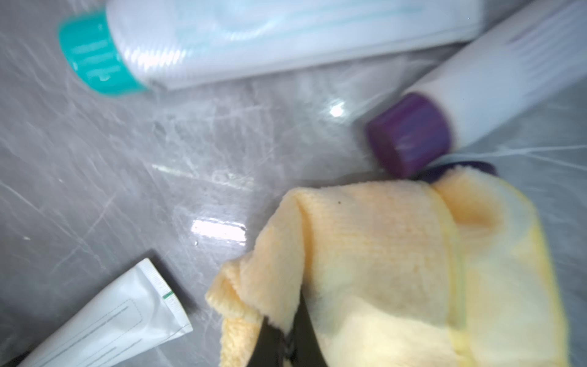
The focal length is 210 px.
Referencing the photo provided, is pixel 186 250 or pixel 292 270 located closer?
pixel 292 270

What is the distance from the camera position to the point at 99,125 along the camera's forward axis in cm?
10.9

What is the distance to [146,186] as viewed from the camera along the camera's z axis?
0.378 feet

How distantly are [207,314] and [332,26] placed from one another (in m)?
0.16

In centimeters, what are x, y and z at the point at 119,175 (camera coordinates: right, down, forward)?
(-9.4, -0.2, 11.4)

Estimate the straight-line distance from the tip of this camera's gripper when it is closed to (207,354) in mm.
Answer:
93

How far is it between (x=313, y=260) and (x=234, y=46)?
83mm

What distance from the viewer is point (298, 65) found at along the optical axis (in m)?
0.09

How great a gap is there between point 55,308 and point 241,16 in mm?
204

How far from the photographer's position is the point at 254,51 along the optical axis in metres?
0.08

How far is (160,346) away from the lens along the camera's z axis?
0.461ft

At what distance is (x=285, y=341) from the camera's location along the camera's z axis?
6.8 cm

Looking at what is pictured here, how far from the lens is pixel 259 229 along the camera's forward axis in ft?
0.39

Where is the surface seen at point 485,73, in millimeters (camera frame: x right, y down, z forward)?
(68, -34, 70)

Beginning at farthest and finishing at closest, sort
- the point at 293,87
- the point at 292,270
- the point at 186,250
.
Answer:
the point at 186,250
the point at 293,87
the point at 292,270

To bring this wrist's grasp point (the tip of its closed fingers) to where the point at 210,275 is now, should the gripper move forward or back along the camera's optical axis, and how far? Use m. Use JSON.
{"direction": "forward", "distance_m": 0.031}

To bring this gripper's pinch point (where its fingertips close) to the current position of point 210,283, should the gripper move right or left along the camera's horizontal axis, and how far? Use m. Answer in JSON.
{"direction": "left", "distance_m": 0.049}

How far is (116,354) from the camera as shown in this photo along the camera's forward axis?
131mm

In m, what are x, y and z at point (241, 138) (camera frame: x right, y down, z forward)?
(-0.024, -0.020, 0.107)

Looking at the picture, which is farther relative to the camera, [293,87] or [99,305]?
[99,305]

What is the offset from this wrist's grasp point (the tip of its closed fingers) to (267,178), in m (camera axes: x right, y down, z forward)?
(-0.012, -0.051, 0.015)

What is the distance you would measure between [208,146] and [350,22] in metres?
0.08

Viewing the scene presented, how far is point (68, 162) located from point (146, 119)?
53 mm

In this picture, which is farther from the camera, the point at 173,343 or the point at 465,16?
the point at 173,343

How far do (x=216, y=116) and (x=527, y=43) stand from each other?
12.2 centimetres

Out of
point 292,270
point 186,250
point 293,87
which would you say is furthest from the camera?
point 186,250

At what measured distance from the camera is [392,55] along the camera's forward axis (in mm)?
94
